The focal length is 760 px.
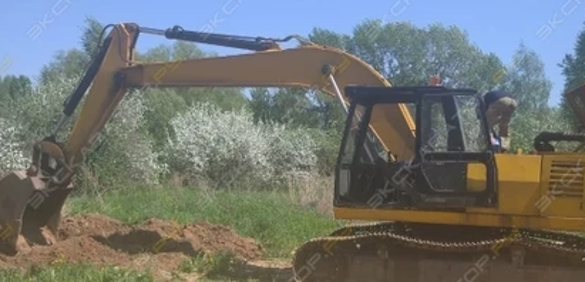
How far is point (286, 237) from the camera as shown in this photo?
1342 centimetres

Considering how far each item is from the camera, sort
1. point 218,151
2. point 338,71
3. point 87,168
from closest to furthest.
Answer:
point 338,71 < point 87,168 < point 218,151

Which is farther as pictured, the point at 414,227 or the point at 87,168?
the point at 87,168

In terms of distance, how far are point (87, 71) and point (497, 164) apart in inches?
246

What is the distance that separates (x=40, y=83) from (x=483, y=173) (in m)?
21.0

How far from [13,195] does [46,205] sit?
745 millimetres

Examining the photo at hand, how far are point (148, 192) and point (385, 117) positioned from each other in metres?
12.3

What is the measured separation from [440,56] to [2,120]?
23214 mm

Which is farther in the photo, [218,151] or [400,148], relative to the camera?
[218,151]

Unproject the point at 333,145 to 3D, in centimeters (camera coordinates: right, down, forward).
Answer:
(169, 20, 3117)

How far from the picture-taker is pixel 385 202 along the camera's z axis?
9120 mm

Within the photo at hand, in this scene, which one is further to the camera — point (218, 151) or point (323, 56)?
point (218, 151)

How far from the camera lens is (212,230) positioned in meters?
12.9

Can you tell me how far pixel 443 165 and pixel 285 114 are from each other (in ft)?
105

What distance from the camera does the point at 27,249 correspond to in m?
10.7

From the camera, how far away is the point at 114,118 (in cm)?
2476

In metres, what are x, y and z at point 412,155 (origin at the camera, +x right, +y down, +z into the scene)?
(1.48, 0.18, 9.37)

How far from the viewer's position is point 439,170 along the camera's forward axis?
8.84 metres

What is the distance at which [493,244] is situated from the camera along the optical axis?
338 inches

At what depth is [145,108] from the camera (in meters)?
28.8

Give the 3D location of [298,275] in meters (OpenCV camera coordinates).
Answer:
(0.07, 1.69, 9.54)

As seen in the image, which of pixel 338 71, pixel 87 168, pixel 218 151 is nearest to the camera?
pixel 338 71

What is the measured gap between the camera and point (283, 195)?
2196cm
